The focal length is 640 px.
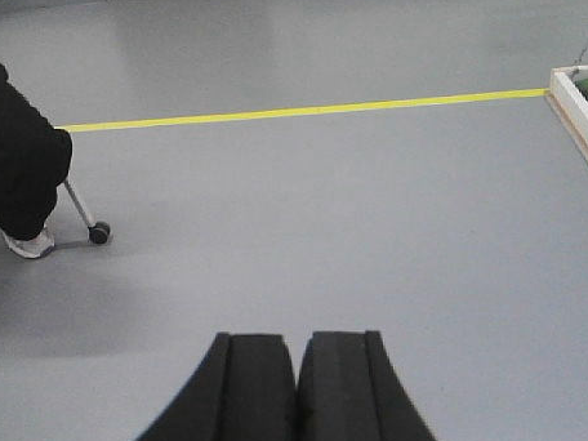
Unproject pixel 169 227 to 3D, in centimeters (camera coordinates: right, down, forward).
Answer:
(-33.8, 1.9, 174.5)

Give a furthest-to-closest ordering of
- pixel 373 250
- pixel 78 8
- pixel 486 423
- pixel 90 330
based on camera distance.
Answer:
pixel 78 8 > pixel 373 250 > pixel 90 330 > pixel 486 423

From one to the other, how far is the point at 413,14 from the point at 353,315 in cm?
193.9

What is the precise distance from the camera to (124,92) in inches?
101.25

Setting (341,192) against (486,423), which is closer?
(486,423)

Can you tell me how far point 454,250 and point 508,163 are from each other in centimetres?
42.9

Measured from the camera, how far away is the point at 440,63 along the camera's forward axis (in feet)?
7.96

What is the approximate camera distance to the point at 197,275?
156.2cm

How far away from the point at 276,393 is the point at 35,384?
1.36 metres

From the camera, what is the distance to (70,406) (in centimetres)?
127.1

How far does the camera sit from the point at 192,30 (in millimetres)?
3090

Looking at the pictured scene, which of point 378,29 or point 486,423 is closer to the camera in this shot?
point 486,423

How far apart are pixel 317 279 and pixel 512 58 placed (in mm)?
1391

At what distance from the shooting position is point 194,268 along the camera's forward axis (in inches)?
62.37

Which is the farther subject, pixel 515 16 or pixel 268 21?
pixel 268 21

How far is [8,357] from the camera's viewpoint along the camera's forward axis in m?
1.41

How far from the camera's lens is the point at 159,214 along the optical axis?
1807 millimetres

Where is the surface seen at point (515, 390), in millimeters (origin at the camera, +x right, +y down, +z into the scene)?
(404, 310, 1178)

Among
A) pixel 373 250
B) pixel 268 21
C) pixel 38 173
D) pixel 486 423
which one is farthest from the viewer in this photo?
pixel 268 21

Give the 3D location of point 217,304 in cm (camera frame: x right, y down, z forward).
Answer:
(-17.5, 19.3, 146.3)

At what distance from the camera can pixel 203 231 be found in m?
1.71

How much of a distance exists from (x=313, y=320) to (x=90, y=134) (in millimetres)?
1290

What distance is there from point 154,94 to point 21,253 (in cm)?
102.3
